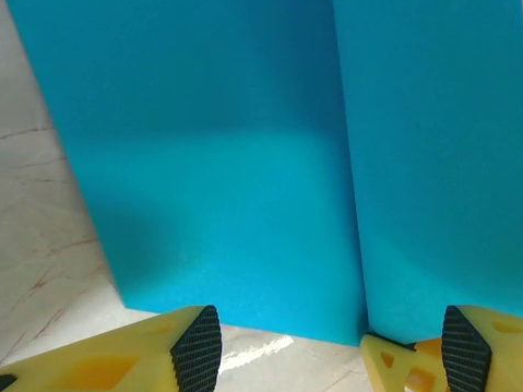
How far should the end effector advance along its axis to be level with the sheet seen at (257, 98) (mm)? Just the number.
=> 35
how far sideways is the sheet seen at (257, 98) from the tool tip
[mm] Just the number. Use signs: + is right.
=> -18
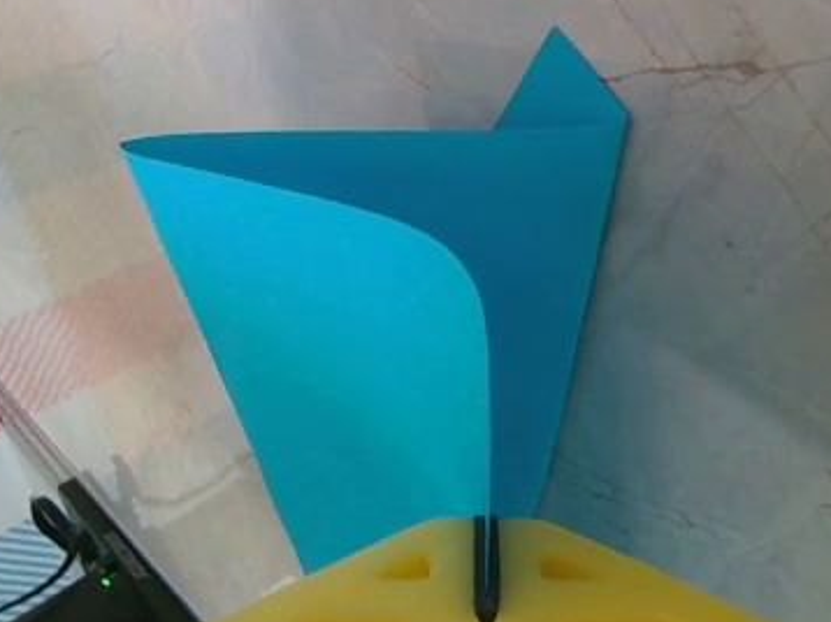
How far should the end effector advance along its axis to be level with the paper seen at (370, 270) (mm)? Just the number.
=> 26
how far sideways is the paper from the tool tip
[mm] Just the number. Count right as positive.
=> -14
